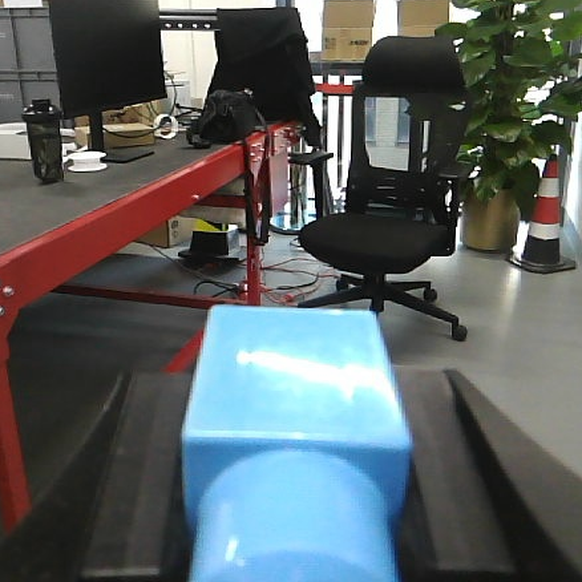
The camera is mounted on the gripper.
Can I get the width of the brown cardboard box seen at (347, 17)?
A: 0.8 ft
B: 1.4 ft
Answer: A
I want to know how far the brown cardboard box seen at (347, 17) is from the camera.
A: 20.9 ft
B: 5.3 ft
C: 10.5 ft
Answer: C
